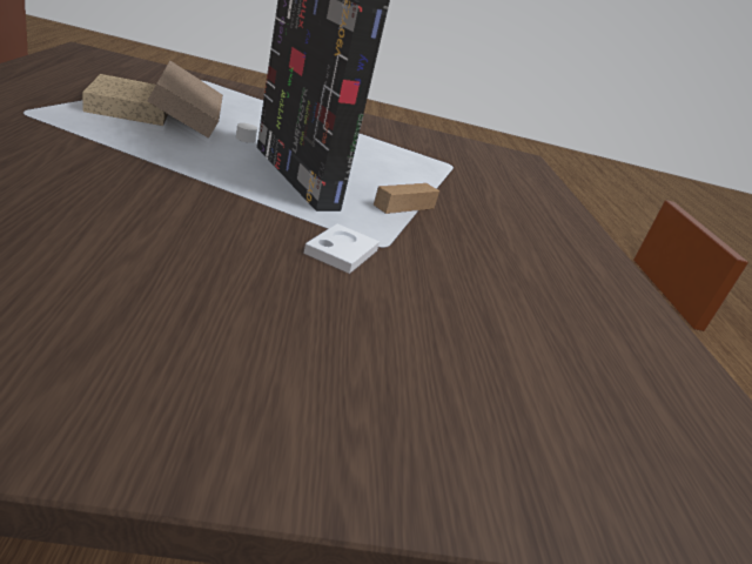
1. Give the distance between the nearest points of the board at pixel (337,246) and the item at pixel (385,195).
9 cm.
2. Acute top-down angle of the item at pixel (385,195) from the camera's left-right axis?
40 deg.
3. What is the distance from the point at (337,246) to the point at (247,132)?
28 cm.
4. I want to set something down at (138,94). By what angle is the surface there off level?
0 deg.
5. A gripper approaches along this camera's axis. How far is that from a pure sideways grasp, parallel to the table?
29 deg.
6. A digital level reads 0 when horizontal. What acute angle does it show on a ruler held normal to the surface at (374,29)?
0 deg.
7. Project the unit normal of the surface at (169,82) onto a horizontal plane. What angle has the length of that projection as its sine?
23 deg.
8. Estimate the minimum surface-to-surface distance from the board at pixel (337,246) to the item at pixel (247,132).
24 cm.
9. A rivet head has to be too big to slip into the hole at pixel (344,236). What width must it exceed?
2 cm.
